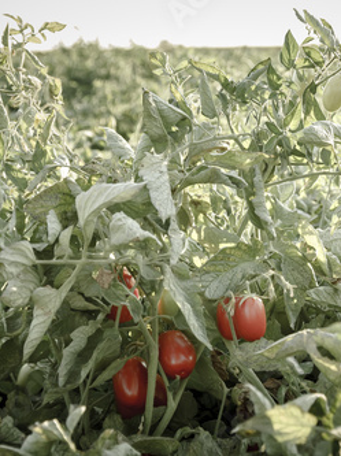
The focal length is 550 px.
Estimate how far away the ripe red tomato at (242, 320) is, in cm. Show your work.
Edge pixels: (215, 318), (266, 318)
True size ≈ 6.9 cm
Size in the image = 266 − 215 = 51 px
Depth = focal length × true size ÷ size in the image = 550 × 6.9 ÷ 51 = 74.4 cm
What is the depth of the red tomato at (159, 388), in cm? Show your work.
Edge pixels: (158, 373), (158, 407)
True size ≈ 5.1 cm
Size in the image = 407 − 373 = 34 px
Depth = focal length × true size ÷ size in the image = 550 × 5.1 ÷ 34 = 82.5 cm
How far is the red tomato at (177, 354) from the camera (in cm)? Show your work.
Edge pixels: (175, 330), (175, 379)
True size ≈ 6.8 cm
Size in the image = 379 − 330 = 49 px
Depth = focal length × true size ÷ size in the image = 550 × 6.8 ÷ 49 = 76.3 cm
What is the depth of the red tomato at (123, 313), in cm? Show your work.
Edge pixels: (106, 316), (133, 316)
True size ≈ 3.9 cm
Size in the image = 133 − 106 = 27 px
Depth = focal length × true size ÷ size in the image = 550 × 3.9 ÷ 27 = 79.4 cm
